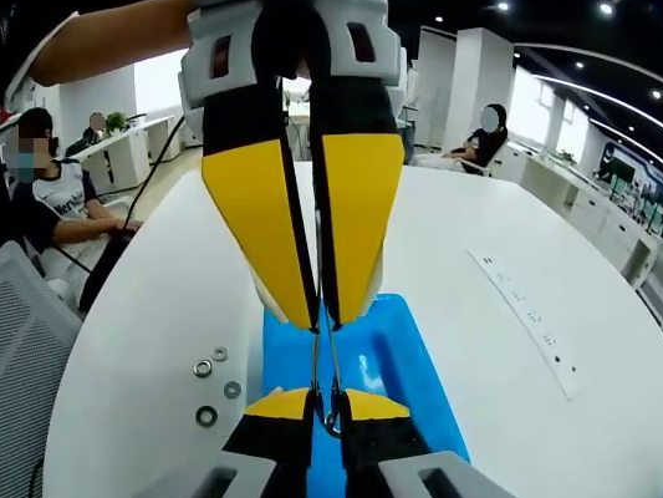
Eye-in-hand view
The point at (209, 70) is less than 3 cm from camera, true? Nope.
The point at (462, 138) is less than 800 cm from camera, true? Yep.
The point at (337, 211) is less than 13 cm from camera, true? Yep.
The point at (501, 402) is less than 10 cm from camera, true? Nope.
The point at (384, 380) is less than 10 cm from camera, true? Nope.
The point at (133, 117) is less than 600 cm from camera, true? Yep.
